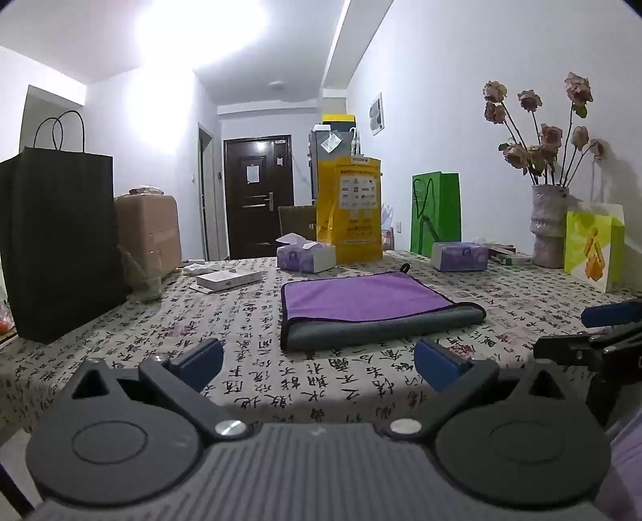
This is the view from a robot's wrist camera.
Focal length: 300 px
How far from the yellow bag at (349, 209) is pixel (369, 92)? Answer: 2.47 m.
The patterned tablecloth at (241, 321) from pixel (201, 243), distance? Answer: 3.48 m.
